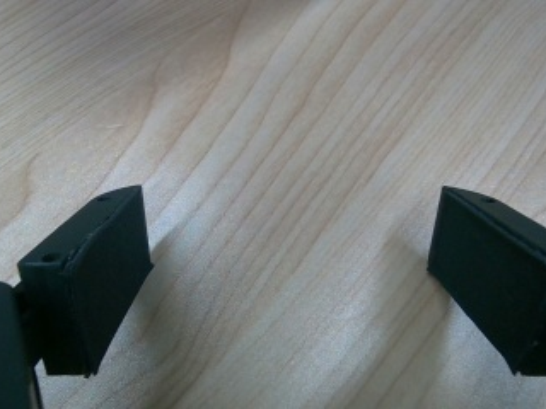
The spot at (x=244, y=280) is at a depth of 0.101 m.
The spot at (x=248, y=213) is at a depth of 0.110 m.
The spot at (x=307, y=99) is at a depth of 0.130 m.
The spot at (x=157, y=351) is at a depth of 0.093 m.
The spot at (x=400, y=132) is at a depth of 0.125 m.
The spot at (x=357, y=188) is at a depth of 0.115 m.
